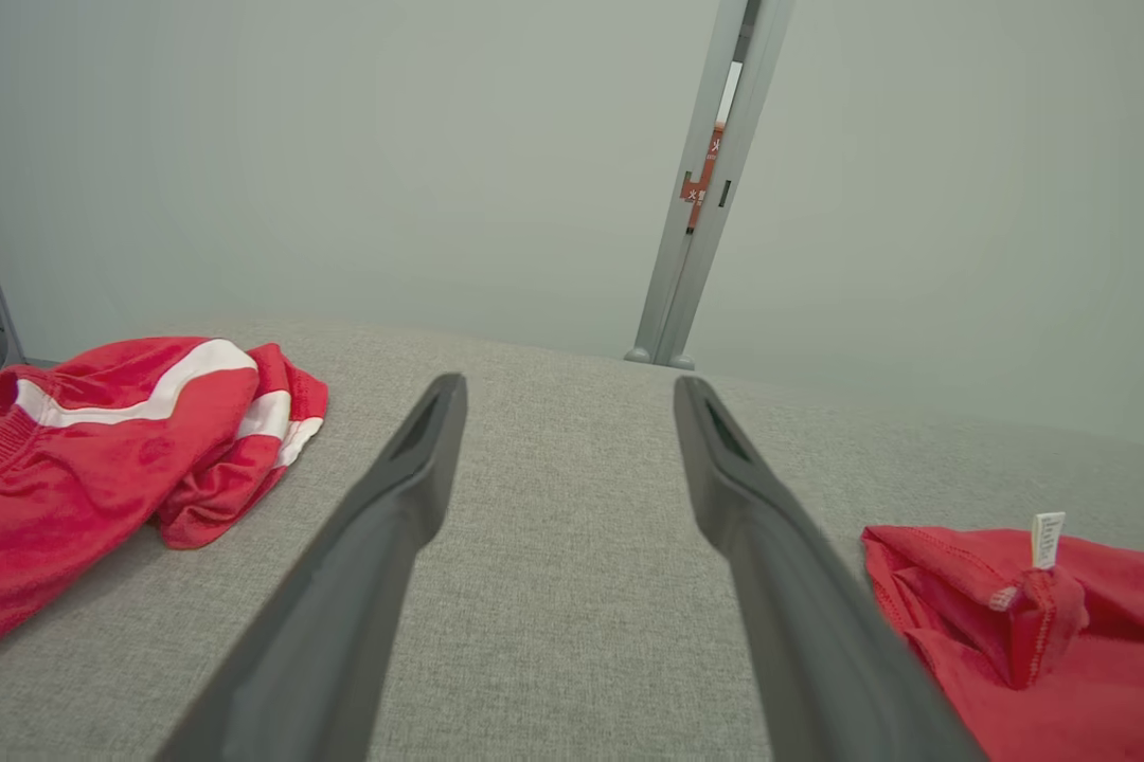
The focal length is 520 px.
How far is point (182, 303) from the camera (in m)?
0.757
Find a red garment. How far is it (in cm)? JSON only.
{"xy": [155, 432], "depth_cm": 23.7}
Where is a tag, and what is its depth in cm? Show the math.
Pixel: (1044, 532)
Edges: (1038, 568), (1050, 513)
Size in pixels = √((1050 − 1038)² + (568 − 513)²) = 56 px
Actual size ≈ 2.5 cm
Depth = focal length × actual size ÷ size in pixels = 520 × 2.5 ÷ 56 = 23.2 cm
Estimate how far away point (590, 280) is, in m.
0.736
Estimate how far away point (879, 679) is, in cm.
5.3
